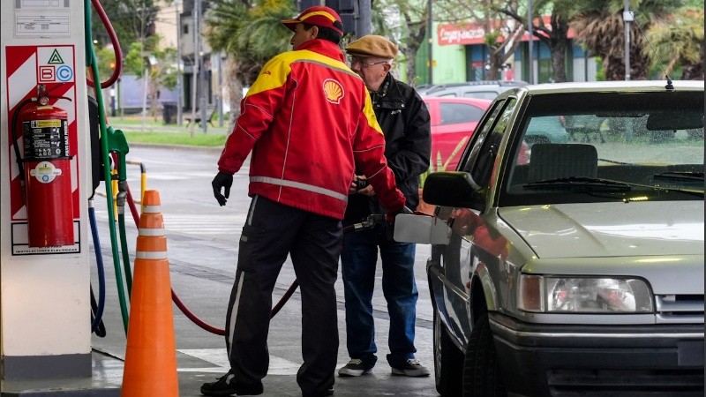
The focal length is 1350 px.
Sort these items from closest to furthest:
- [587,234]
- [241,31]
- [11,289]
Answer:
1. [587,234]
2. [11,289]
3. [241,31]

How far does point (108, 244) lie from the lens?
1593cm

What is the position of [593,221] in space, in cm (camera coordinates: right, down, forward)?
(93, 9, 522)

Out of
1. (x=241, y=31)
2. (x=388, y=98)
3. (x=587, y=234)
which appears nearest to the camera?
(x=587, y=234)

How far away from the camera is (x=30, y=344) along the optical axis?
5.99 m

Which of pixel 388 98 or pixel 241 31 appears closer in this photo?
pixel 388 98

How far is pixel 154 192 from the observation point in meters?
5.84

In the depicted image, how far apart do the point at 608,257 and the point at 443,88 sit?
2406cm

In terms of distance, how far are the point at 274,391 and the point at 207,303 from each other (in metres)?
3.97

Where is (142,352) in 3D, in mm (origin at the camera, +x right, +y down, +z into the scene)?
(-891, 652, 5730)

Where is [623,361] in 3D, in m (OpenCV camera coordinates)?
(0.92, 0.55, 4.59)

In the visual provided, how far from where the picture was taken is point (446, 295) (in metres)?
6.51

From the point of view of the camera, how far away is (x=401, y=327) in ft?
24.6

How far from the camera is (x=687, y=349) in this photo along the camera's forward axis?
459 cm

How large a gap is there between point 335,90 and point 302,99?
0.68 feet

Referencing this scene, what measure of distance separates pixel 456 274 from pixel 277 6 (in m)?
29.4

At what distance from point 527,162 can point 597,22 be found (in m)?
37.0

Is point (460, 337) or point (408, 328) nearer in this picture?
point (460, 337)

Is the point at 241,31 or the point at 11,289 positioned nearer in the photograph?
the point at 11,289

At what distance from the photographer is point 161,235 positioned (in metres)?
5.74

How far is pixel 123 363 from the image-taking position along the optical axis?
664 cm

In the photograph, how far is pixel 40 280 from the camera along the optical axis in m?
5.99

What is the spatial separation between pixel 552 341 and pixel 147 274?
1927 mm
